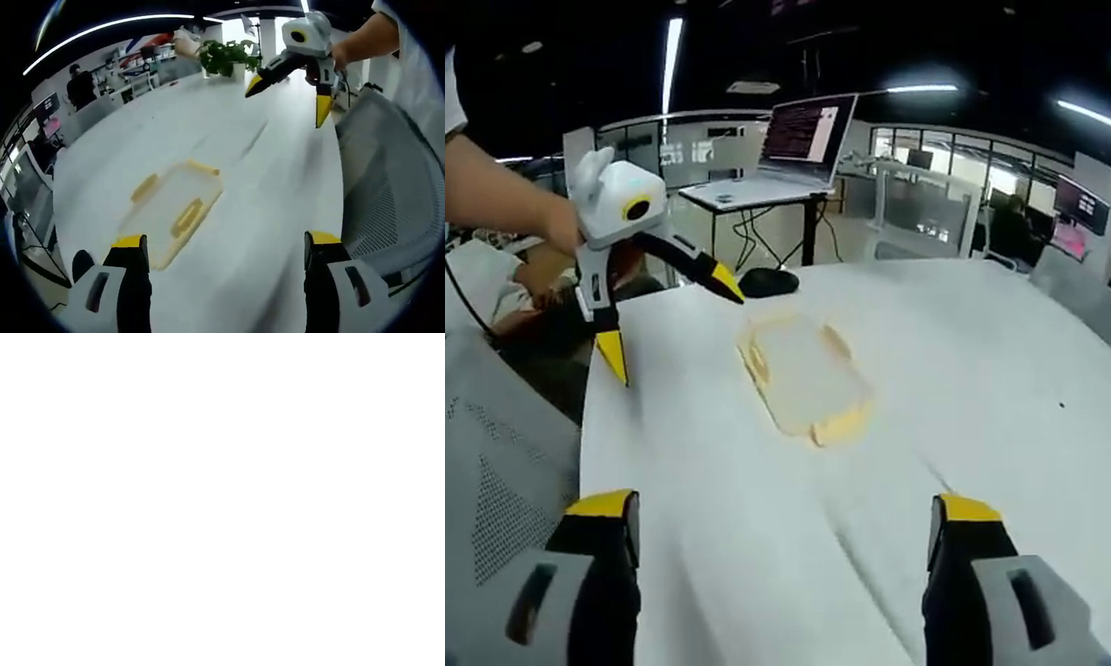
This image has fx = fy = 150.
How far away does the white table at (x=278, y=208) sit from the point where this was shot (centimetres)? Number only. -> 19.8
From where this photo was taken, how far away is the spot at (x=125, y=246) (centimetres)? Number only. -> 6.8
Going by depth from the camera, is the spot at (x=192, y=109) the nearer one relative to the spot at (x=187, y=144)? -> No
